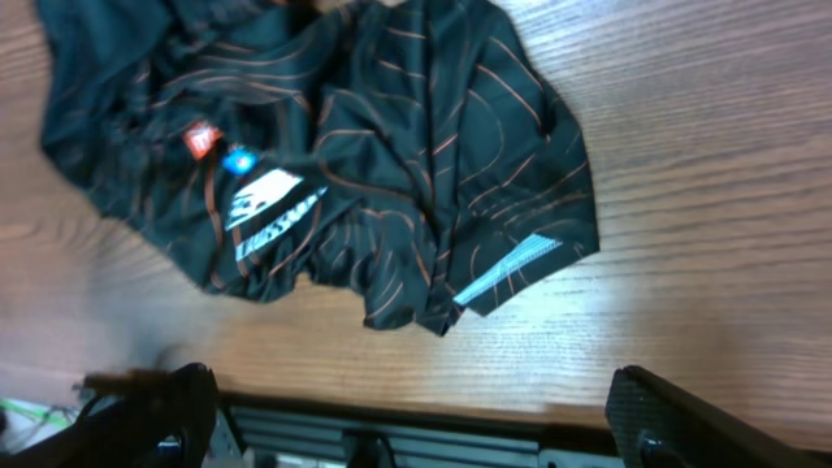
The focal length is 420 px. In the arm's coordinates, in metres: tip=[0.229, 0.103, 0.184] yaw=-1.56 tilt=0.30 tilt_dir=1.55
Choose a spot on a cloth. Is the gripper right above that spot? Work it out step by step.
Cloth: at (411, 195)
Where the gripper would land: (500, 178)
Gap right in the picture ≈ -0.054 m
Gap up in the picture ≈ -0.017 m
Picture right, in the arm's axes = (cos(yaw), sin(yaw)) = (cos(-1.56), sin(-1.56)) = (0.011, -1.000)
Picture up, in the arm's axes = (-sin(yaw), cos(yaw)) = (1.000, 0.011)
Move = gap right × picture right + gap up × picture up = -0.054 × (0.011, -1.000) + (-0.017) × (1.000, 0.011) = (-0.018, 0.054) m
New position = tip + move = (0.229, 0.103) + (-0.018, 0.054) = (0.211, 0.157) m
Length of the move = √((-0.018)² + 0.054²) = 0.057 m
Lined up (within 0.02 m)? 0.057 ≥ 0.02, so no
